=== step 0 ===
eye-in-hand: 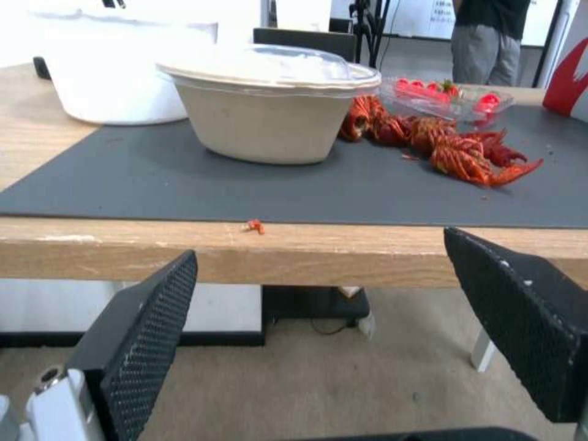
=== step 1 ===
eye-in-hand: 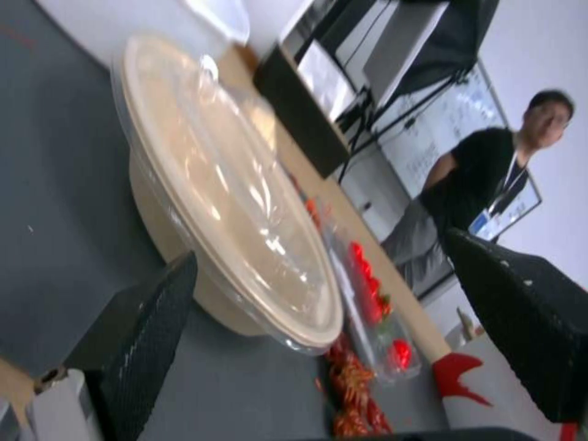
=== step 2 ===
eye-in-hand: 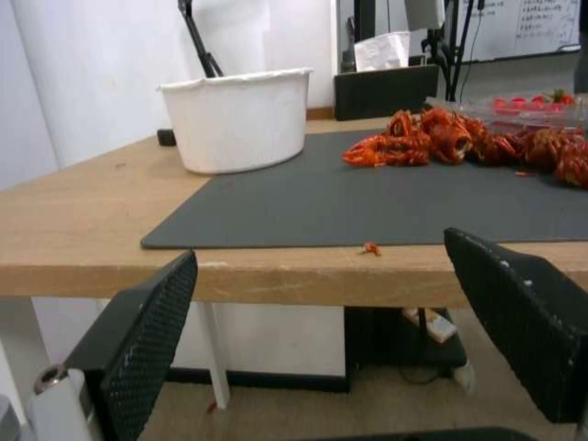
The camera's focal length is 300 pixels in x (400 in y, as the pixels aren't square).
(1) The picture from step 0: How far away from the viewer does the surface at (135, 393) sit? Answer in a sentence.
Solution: The depth is 3.0in.
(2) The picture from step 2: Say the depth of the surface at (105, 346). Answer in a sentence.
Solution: It's about 2.9in away.
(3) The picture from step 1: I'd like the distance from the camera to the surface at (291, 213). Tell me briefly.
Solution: Roughly 11.9in.
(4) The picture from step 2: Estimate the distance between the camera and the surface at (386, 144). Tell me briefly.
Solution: Around 14.2in.
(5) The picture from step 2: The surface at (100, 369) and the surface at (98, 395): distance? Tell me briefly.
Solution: Just about 0.2in.
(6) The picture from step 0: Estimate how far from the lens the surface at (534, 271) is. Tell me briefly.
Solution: 3.2in, roughly.
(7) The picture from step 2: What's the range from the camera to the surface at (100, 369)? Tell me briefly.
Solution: Estimated at 2.7in.
